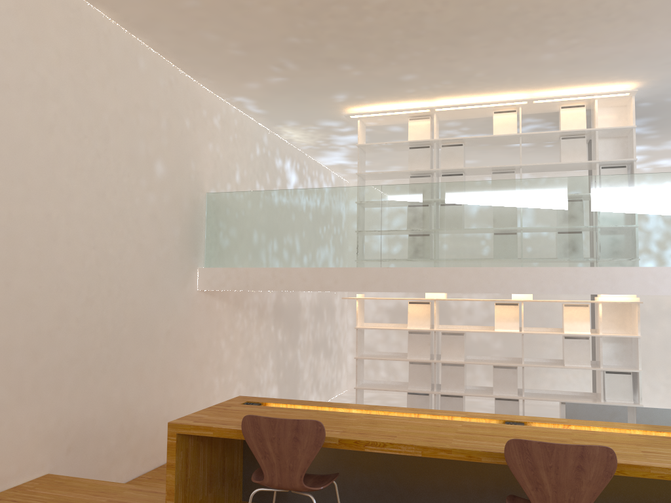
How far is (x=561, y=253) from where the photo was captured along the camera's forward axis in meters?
4.87

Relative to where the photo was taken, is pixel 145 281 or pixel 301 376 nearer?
pixel 145 281

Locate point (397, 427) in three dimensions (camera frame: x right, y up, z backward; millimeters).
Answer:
(292, -829, -2739)

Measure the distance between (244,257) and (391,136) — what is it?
3019 mm

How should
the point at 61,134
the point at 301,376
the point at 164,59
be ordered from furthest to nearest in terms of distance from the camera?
the point at 301,376
the point at 164,59
the point at 61,134

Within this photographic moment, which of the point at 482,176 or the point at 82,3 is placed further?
the point at 482,176

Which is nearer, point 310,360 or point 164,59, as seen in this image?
point 164,59

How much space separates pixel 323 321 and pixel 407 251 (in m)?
4.45

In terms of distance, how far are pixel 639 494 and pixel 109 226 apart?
12.8ft

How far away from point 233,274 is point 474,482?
3.27 metres

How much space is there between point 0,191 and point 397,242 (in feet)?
10.3

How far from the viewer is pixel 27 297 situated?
3.76 m

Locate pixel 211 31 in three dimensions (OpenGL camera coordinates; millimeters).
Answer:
(-1023, 1811, -4787)

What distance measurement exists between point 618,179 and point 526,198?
0.73m

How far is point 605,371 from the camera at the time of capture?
19.6 feet

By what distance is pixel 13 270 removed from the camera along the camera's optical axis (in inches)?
144

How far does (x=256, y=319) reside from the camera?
705 centimetres

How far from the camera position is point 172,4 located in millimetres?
4360

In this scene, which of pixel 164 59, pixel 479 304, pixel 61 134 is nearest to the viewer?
pixel 61 134

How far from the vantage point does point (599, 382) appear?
577 centimetres

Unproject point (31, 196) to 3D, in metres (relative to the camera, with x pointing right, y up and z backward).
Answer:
(-1.99, 0.36, -3.79)

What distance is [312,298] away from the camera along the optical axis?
8972 millimetres

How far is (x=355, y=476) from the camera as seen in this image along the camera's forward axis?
3.24 meters
